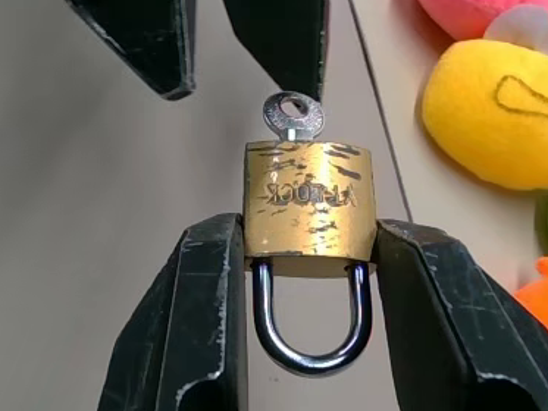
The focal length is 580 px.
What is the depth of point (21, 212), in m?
0.172
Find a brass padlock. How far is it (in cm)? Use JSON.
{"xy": [309, 219], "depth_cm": 10.5}
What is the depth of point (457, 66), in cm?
27.9
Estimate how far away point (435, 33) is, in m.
0.332
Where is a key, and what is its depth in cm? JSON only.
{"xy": [294, 116], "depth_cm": 12.5}
